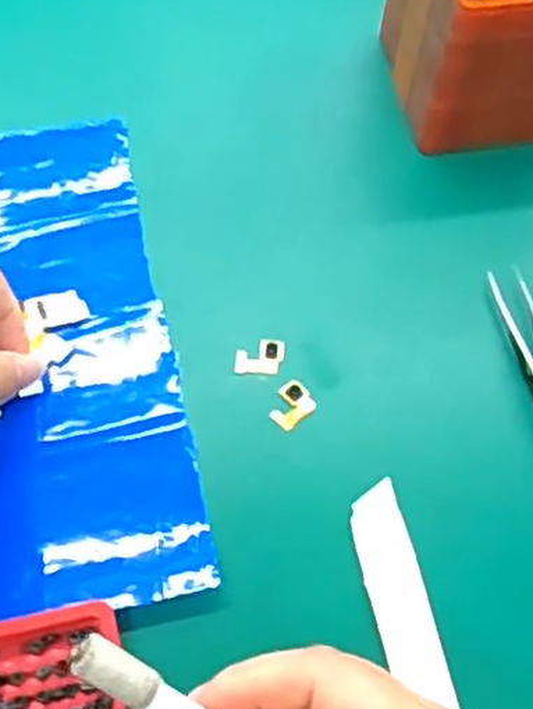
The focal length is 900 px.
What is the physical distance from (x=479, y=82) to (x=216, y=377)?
16.2 cm

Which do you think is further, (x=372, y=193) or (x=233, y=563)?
(x=372, y=193)

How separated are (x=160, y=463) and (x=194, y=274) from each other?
0.086m

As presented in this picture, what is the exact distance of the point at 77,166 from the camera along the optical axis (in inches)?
15.98

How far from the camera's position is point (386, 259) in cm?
38.3

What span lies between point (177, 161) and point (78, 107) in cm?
5.6

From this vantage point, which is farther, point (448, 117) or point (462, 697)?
point (448, 117)

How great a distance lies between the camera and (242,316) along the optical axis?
36.4 cm

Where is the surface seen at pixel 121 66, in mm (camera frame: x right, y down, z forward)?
(-68, -134, 447)

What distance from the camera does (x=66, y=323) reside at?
361 millimetres

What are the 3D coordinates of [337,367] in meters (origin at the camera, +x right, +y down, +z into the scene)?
(0.028, 0.006, 0.352)

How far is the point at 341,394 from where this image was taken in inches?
13.60

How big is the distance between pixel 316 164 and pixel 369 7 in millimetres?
100

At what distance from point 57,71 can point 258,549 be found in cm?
26.2

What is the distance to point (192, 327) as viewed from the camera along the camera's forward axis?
360 millimetres

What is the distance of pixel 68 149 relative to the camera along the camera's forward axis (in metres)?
0.410

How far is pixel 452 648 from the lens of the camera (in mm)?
291

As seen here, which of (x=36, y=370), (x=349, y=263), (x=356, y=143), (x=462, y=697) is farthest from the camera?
(x=356, y=143)

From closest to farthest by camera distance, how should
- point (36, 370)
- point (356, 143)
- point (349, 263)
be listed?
point (36, 370) < point (349, 263) < point (356, 143)

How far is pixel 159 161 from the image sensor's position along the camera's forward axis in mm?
409

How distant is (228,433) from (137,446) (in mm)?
35

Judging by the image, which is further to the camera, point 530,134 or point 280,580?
point 530,134

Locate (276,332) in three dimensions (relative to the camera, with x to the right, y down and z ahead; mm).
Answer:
(4, -8, 361)
